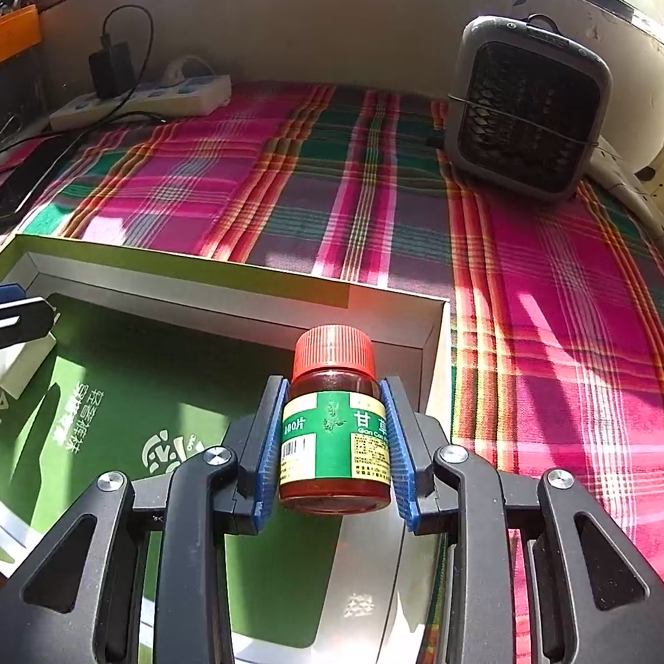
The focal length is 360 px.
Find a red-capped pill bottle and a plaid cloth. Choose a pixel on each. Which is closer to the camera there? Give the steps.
Red-capped pill bottle: at (334, 433), depth: about 9.0 cm
Plaid cloth: at (581, 367), depth: about 15.1 cm
Depths: 9.0 < 15.1
Answer: red-capped pill bottle
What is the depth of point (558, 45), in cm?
15.8
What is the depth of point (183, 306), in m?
0.16
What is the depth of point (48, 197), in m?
0.23
